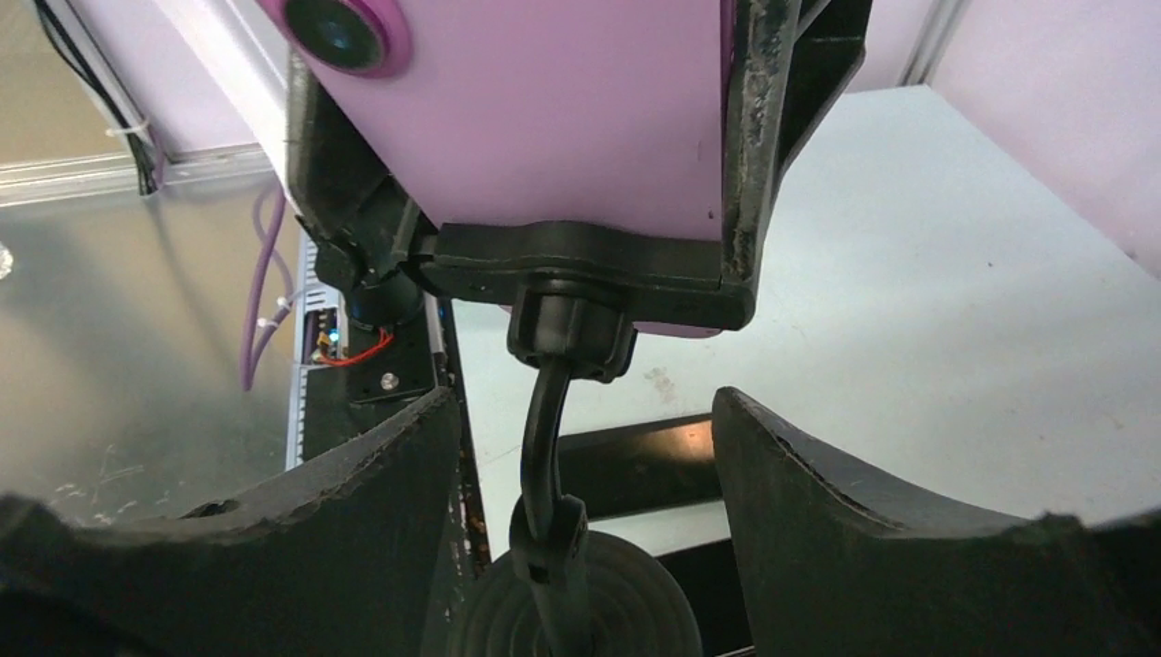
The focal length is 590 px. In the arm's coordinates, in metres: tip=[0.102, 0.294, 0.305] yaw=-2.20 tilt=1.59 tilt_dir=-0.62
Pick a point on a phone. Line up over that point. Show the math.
Phone: at (534, 108)
Going straight down, the gripper lands at: (582, 400)
Error right in the image ≈ -0.008 m
Error up in the image ≈ 0.008 m
Image right, in the arm's axes = (cos(yaw), sin(yaw)) = (cos(-2.20), sin(-2.20)) = (-0.589, -0.808)
Image up, in the arm's axes = (-sin(yaw), cos(yaw)) = (0.808, -0.589)
Move = error right * image right + error up * image up = -0.008 * (-0.589, -0.808) + 0.008 * (0.808, -0.589) = (0.011, 0.002) m
Target = tip + move = (0.102, 0.294) + (0.011, 0.002) = (0.113, 0.296) m
Length of the move = sqrt(0.011^2 + 0.002^2) = 0.011 m
Lined up before the move (within 0.02 m)? 0.011 < 0.02, so yes
